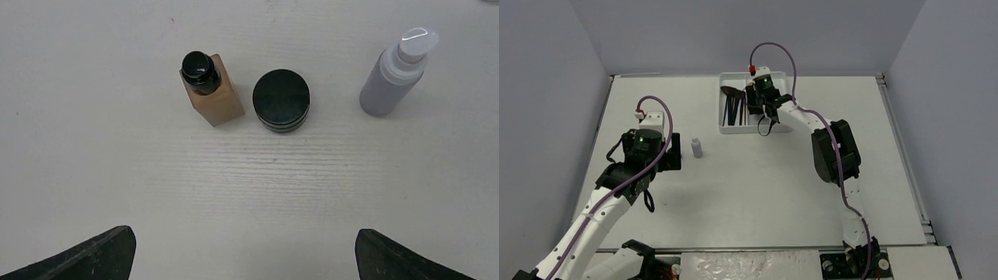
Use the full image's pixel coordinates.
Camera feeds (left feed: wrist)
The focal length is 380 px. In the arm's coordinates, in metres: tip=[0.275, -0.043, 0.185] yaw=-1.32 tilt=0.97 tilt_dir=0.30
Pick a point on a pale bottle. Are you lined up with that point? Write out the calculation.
Pale bottle: pixel (393, 80)
Going straight down, the gripper lands at: (267, 230)
Error right in the image ≈ 0.085 m
Error up in the image ≈ 0.097 m
Image right, in the arm's axes = (cos(yaw), sin(yaw)) = (cos(-1.32), sin(-1.32)) = (0.248, -0.969)
Image up, in the arm's axes = (-sin(yaw), cos(yaw)) = (0.969, 0.248)
Move = error right · image right + error up · image up = 0.085 · (0.248, -0.969) + 0.097 · (0.969, 0.248) = (0.115, -0.058) m
Goal = tip + move = (0.275, -0.043) + (0.115, -0.058) = (0.390, -0.101) m
Length of the move = √(0.115² + (-0.058)²) = 0.129 m
Lined up (within 0.02 m)? 0.129 ≥ 0.02, so no
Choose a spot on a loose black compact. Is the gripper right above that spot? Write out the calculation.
Loose black compact: pixel (281, 100)
Going straight down, the gripper lands at: (267, 230)
Error right in the image ≈ 0.012 m
Error up in the image ≈ 0.100 m
Image right, in the arm's axes = (cos(yaw), sin(yaw)) = (cos(-1.32), sin(-1.32)) = (0.248, -0.969)
Image up, in the arm's axes = (-sin(yaw), cos(yaw)) = (0.969, 0.248)
Move = error right · image right + error up · image up = 0.012 · (0.248, -0.969) + 0.100 · (0.969, 0.248) = (0.100, 0.013) m
Goal = tip + move = (0.275, -0.043) + (0.100, 0.013) = (0.375, -0.030) m
Length of the move = √(0.100² + 0.013²) = 0.101 m
Lined up (within 0.02 m)? 0.101 ≥ 0.02, so no
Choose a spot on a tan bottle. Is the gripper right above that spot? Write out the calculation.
Tan bottle: pixel (214, 95)
Going straight down, the gripper lands at: (267, 230)
Error right in the image ≈ -0.034 m
Error up in the image ≈ 0.094 m
Image right, in the arm's axes = (cos(yaw), sin(yaw)) = (cos(-1.32), sin(-1.32)) = (0.248, -0.969)
Image up, in the arm's axes = (-sin(yaw), cos(yaw)) = (0.969, 0.248)
Move = error right · image right + error up · image up = -0.034 · (0.248, -0.969) + 0.094 · (0.969, 0.248) = (0.083, 0.056) m
Goal = tip + move = (0.275, -0.043) + (0.083, 0.056) = (0.358, 0.013) m
Length of the move = √(0.083² + 0.056²) = 0.100 m
Lined up (within 0.02 m)? 0.100 ≥ 0.02, so no
